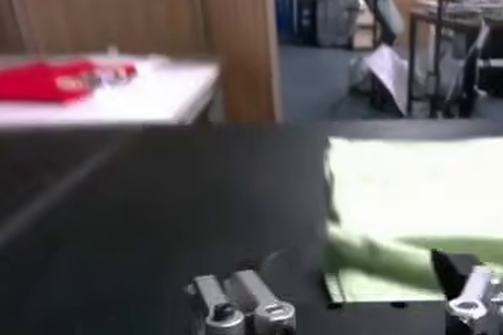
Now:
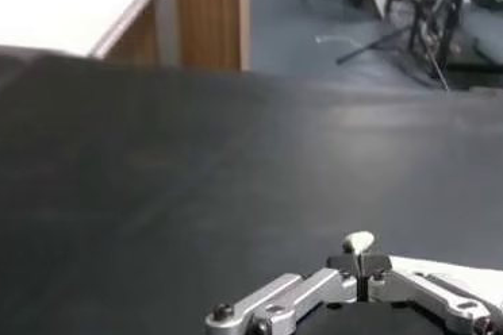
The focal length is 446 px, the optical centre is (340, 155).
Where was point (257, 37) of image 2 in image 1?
hidden
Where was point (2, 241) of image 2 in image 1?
[142, 200]
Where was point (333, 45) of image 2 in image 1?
hidden
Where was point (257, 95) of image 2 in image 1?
[286, 133]
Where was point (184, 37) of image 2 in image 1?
hidden
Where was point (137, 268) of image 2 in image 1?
[218, 206]
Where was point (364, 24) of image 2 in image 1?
[388, 124]
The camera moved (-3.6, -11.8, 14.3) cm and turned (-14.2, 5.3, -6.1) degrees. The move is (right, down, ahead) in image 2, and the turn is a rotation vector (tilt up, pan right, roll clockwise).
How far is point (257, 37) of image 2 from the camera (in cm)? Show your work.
Match in image 1: hidden, so can't triangulate
Depth ≈ 243.2 cm
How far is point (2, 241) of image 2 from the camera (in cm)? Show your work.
Match in image 1: (142, 200)
Lens distortion: too large to triangulate
Depth ≈ 22.0 cm
